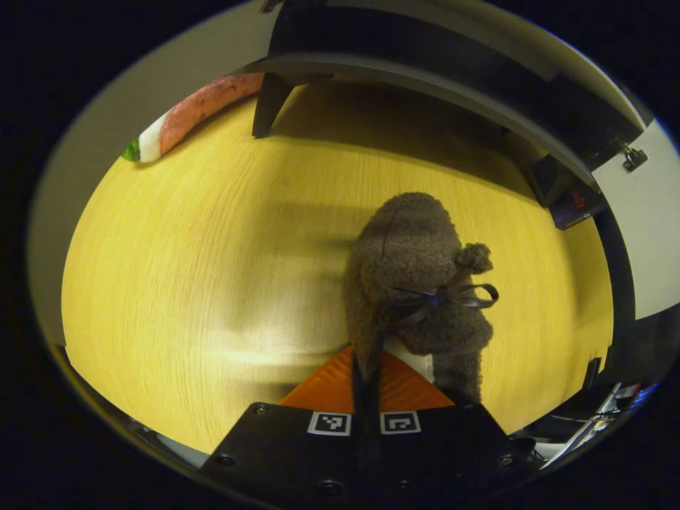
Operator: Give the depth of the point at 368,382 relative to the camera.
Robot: About 9.8cm.
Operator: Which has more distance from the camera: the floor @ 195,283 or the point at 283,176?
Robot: The point at 283,176.
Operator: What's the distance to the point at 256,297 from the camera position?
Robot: About 16.4cm.
